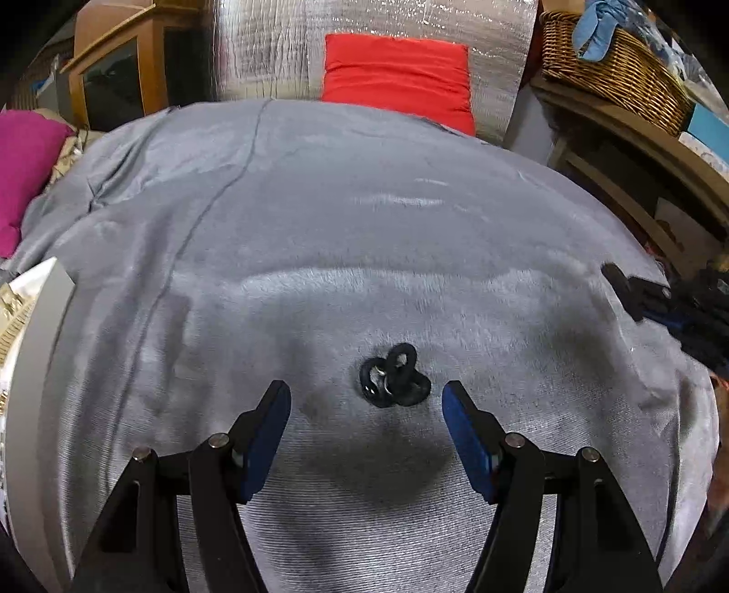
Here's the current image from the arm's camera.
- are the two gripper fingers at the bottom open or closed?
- they're open, with a gap between them.
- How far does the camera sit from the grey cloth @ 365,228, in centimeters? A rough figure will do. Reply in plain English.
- Looking through the camera, the grey cloth @ 365,228 is about 23 centimeters away.
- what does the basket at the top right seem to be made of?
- it looks like woven wicker.
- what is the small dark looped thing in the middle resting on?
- it's resting on a big grey fabric-covered surface.
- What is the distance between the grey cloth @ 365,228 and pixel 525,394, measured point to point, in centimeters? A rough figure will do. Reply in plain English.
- A string stretched from the grey cloth @ 365,228 to pixel 525,394 would measure 18 centimeters.
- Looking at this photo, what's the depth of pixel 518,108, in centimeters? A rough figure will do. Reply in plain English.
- Seen from the camera, pixel 518,108 lies at a depth of 66 centimeters.
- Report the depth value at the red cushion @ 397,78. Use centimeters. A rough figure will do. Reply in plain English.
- Relative to the camera, the red cushion @ 397,78 sits at a depth of 51 centimeters.
